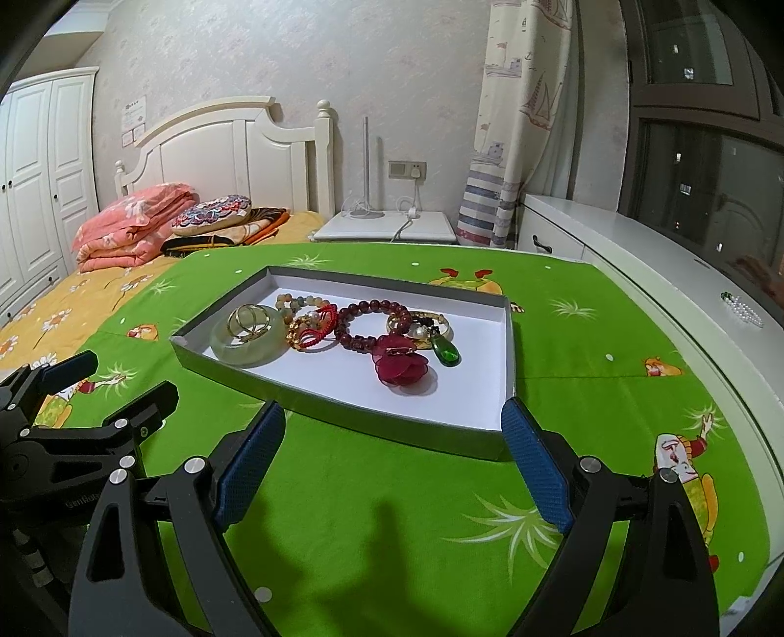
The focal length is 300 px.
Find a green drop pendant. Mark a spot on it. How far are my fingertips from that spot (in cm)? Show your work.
Where the fingertips would meet: pixel (397, 407), depth ~ 12.9 cm
Green drop pendant: pixel (445, 353), depth ~ 25.5 cm
Forward = object depth - fingertip depth = 25.5 - 12.9 = 12.6 cm
Right of the fingertips ~ 4.2 cm
Down from the fingertips ~ -1.1 cm
Straight-line distance = sqrt(forward**2 + right**2 + down**2) = sqrt(12.6**2 + 4.2**2 + (-1.1)**2) = 13.3 cm
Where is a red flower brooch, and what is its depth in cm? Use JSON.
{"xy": [402, 369], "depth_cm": 22.5}
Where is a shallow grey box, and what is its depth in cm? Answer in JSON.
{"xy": [342, 414], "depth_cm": 19.0}
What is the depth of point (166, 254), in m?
1.036
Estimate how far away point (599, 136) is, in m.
0.704
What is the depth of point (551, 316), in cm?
32.7
